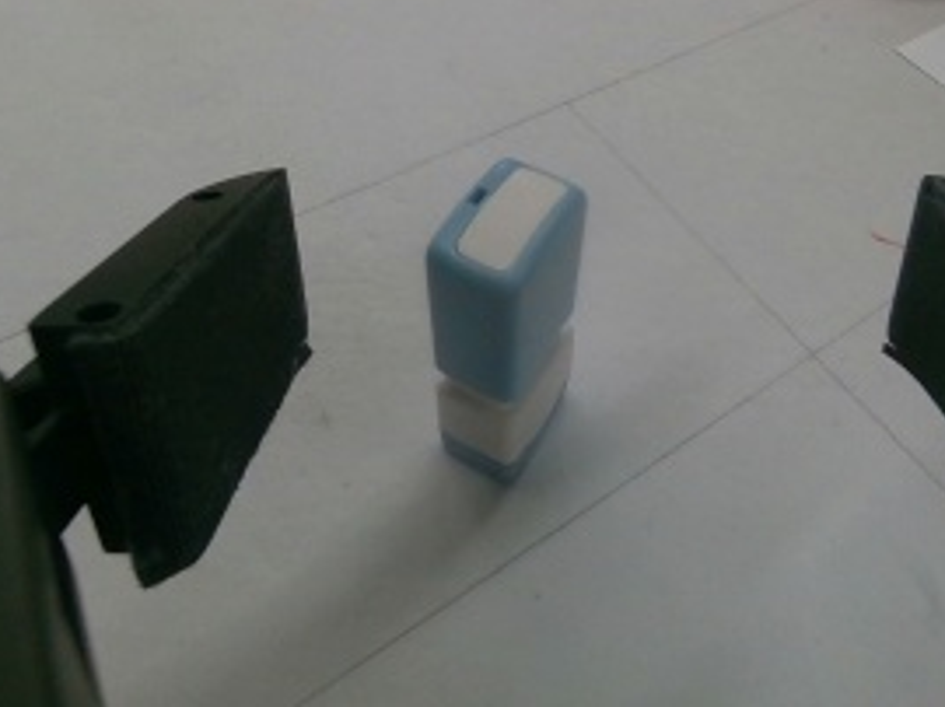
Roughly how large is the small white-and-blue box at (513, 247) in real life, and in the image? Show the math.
Actual size ≈ 3.5 cm
Edge pixels: (459, 382), (543, 174)
Size in the image = √((543 − 459)² + (382 − 174)²) = 224 px
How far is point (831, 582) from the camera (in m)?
0.137
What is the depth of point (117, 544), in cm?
7.4
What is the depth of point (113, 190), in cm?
17.4
